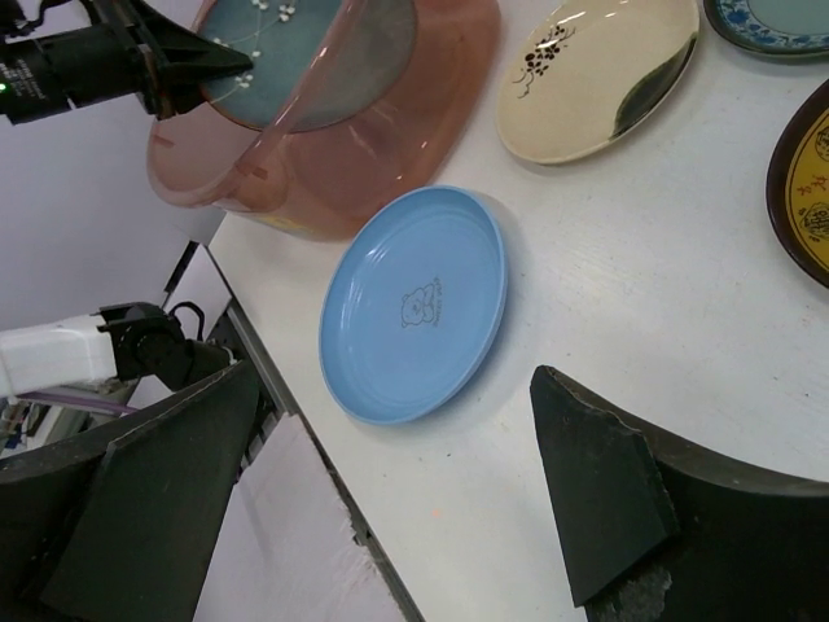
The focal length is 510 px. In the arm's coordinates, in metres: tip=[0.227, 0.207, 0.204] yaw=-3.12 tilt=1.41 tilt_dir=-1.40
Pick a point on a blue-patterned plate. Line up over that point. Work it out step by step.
Blue-patterned plate: at (790, 29)
Going straight down, the gripper lands at: (633, 466)
Error right in the image ≈ 0.135 m
Error up in the image ≈ 0.224 m
Image right, in the arm's axes = (cos(yaw), sin(yaw)) = (cos(-3.12), sin(-3.12)) = (-1.000, -0.022)
Image up, in the arm's axes = (-sin(yaw), cos(yaw)) = (0.022, -1.000)
Move = error right × image right + error up × image up = 0.135 × (-1.000, -0.022) + 0.224 × (0.022, -1.000) = (-0.130, -0.227) m
New position = tip + move = (0.227, 0.207) + (-0.130, -0.227) = (0.097, -0.020) m
Length of the move = √((-0.130)² + (-0.227)²) = 0.262 m
Lined up to begin with (within 0.02 m)? 0.262 ≥ 0.02, so no
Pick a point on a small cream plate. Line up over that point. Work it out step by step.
Small cream plate: at (602, 61)
Going straight down, the gripper lands at: (633, 466)
Error right in the image ≈ 0.035 m (measured parallel to the ground, though from here the point appears left of the landing spot)
Error up in the image ≈ 0.284 m
Image right, in the arm's axes = (cos(yaw), sin(yaw)) = (cos(-3.12), sin(-3.12)) = (-1.000, -0.022)
Image up, in the arm's axes = (-sin(yaw), cos(yaw)) = (0.022, -1.000)
Move = error right × image right + error up × image up = 0.035 × (-1.000, -0.022) + 0.284 × (0.022, -1.000) = (-0.029, -0.285) m
New position = tip + move = (0.227, 0.207) + (-0.029, -0.285) = (0.198, -0.078) m
Length of the move = √((-0.029)² + (-0.285)²) = 0.286 m
Lined up to begin with (within 0.02 m)? 0.286 ≥ 0.02, so no
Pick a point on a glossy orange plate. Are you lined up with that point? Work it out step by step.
Glossy orange plate: at (798, 169)
Going straight down, the gripper lands at: (633, 466)
Error right in the image ≈ 0.114 m
Error up in the image ≈ 0.132 m
Image right, in the arm's axes = (cos(yaw), sin(yaw)) = (cos(-3.12), sin(-3.12)) = (-1.000, -0.022)
Image up, in the arm's axes = (-sin(yaw), cos(yaw)) = (0.022, -1.000)
Move = error right × image right + error up × image up = 0.114 × (-1.000, -0.022) + 0.132 × (0.022, -1.000) = (-0.111, -0.135) m
New position = tip + move = (0.227, 0.207) + (-0.111, -0.135) = (0.116, 0.072) m
Length of the move = √((-0.111)² + (-0.135)²) = 0.175 m
Lined up (within 0.02 m)? 0.175 ≥ 0.02, so no
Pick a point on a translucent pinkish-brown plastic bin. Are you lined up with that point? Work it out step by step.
Translucent pinkish-brown plastic bin: at (317, 182)
Going straight down, the gripper lands at: (633, 466)
Error right in the image ≈ -0.197 m
Error up in the image ≈ 0.253 m
Image right, in the arm's axes = (cos(yaw), sin(yaw)) = (cos(-3.12), sin(-3.12)) = (-1.000, -0.022)
Image up, in the arm's axes = (-sin(yaw), cos(yaw)) = (0.022, -1.000)
Move = error right × image right + error up × image up = -0.197 × (-1.000, -0.022) + 0.253 × (0.022, -1.000) = (0.203, -0.249) m
New position = tip + move = (0.227, 0.207) + (0.203, -0.249) = (0.430, -0.042) m
Length of the move = √(0.203² + (-0.249)²) = 0.321 m
Lined up (within 0.02 m)? 0.321 ≥ 0.02, so no
